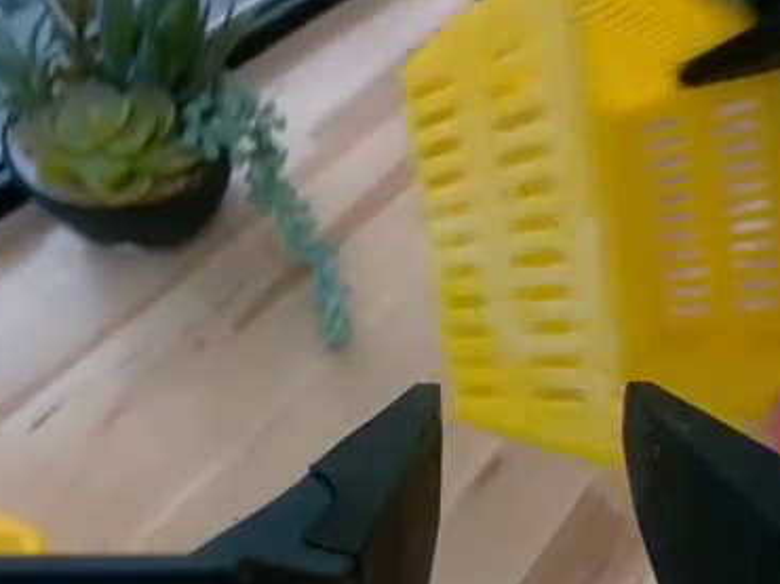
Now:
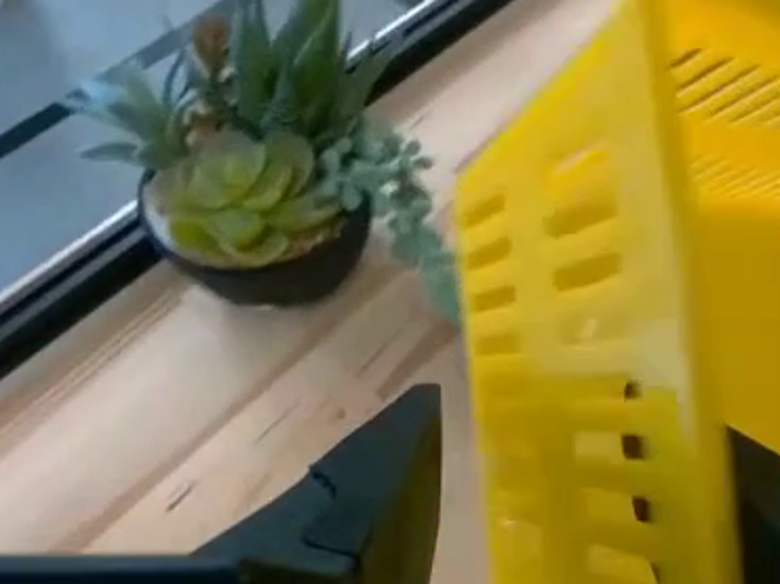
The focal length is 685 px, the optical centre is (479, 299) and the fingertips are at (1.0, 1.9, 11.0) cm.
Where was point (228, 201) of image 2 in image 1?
[95, 144]
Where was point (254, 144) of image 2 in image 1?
[119, 95]
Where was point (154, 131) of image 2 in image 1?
[19, 79]
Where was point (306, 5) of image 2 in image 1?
out of view
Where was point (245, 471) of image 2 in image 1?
[108, 393]
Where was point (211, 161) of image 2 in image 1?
[78, 107]
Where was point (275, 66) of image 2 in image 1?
[139, 26]
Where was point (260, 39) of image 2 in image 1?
out of view
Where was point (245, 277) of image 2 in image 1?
[110, 218]
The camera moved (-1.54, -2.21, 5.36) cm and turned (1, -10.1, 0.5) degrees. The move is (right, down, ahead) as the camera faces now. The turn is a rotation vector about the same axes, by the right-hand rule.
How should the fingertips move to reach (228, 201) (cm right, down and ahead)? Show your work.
Same point in image 1: (95, 144)
Lens distortion: small
Corrected for the turn = (95, 144) rotated by (-1, 10.1, -0.5) degrees = (241, 170)
Shift in y = 170 - 201 = -31 px
Pixels from centre = 170 - 299 = -129 px
Depth = (focal length * move down - pixels from centre * move ahead) / shift = (685 * (-2.21) - (-129) * 5.36) / (-31) = (-1513.85 - (-691.44)) / (-31) = -822.41 / (-31) = 26.5 cm
Right of the camera = (x - centre x) * depth / focal length = (228 - 479) * 26.5 / 685 = -9.7 cm
Down from the camera = (y - centre y) * depth / focal length = (201 - 299) * 26.5 / 685 = -3.8 cm
Offset = (right, down, depth) - fingertips = (-9.7, -3.8, 26.5) - (1.0, 1.9, 11.0) = (-10.7, -5.7, 15.5) cm
If I closed now, would that point be between the fingertips? no
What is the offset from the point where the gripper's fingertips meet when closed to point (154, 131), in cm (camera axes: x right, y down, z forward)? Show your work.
Same point in image 1: (19, 79)
Lens distortion: small, but there's too little parallax to triangulate reliably
Depth by eye ≈ 26.9 cm
Right of the camera = (x - centre x) * depth / focal length = (154 - 479) * 26.9 / 685 = -12.8 cm
Down from the camera = (y - centre y) * depth / focal length = (131 - 299) * 26.9 / 685 = -6.6 cm
Offset = (right, down, depth) - fingertips = (-12.8, -6.6, 26.9) - (1.0, 1.9, 11.0) = (-13.8, -8.5, 15.9) cm
If I closed now, would that point be between the fingertips? no
